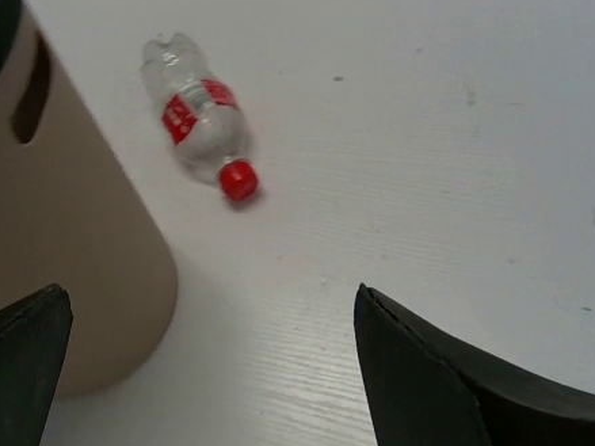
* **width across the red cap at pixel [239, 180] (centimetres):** 2.7
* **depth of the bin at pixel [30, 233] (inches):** 9.8
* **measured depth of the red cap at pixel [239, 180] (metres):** 0.411
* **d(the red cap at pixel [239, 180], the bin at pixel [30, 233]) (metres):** 0.195
